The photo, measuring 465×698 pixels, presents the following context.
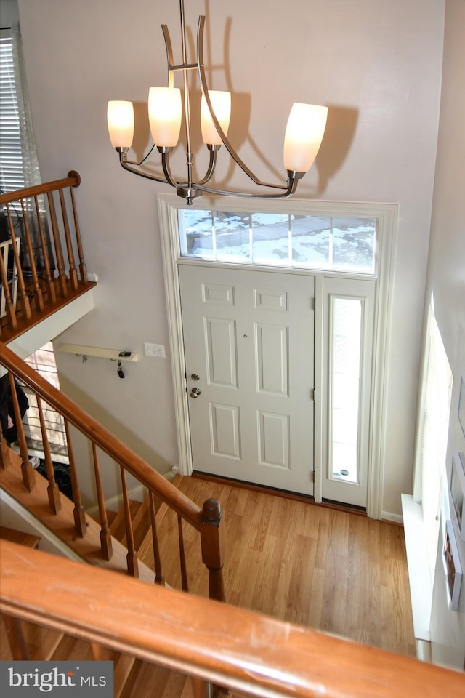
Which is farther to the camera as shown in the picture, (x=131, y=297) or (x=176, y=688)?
(x=131, y=297)

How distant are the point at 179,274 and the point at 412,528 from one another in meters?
2.35

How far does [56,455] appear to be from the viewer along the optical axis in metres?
6.15

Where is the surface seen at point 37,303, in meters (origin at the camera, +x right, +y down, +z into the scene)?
(-1.36, -0.32, 3.96)

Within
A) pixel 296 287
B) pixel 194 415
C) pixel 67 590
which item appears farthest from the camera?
pixel 194 415

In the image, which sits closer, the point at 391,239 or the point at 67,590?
the point at 67,590

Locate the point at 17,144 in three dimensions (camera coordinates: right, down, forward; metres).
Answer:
(-1.85, -1.75, 4.87)

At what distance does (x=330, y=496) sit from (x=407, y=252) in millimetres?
1964

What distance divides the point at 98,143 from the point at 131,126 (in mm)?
1393

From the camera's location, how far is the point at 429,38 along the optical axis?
119 inches

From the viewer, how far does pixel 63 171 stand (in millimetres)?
4152

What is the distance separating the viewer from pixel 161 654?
2.09ft

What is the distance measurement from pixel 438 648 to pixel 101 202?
3.45 metres

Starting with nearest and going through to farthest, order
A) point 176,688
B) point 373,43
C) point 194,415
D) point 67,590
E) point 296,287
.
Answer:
1. point 67,590
2. point 176,688
3. point 373,43
4. point 296,287
5. point 194,415

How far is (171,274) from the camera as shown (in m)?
4.15

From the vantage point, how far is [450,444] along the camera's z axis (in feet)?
7.70

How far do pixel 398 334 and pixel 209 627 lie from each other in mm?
3302

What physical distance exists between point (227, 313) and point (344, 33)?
1.91m

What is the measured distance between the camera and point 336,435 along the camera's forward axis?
4.23 m

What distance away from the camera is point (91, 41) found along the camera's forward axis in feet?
12.3

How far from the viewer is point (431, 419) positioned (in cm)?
323

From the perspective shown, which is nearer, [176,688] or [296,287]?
[176,688]

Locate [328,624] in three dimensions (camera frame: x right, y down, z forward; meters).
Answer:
(0.59, 1.68, 3.45)
